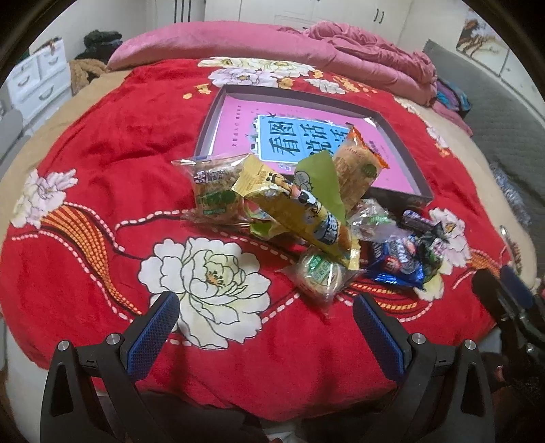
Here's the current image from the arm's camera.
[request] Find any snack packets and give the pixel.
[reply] [307, 218]
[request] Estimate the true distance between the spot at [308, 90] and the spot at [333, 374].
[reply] about 18.1 inches
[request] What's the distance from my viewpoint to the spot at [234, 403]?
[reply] about 4.4 inches
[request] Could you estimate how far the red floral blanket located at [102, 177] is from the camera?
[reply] about 7.4 inches
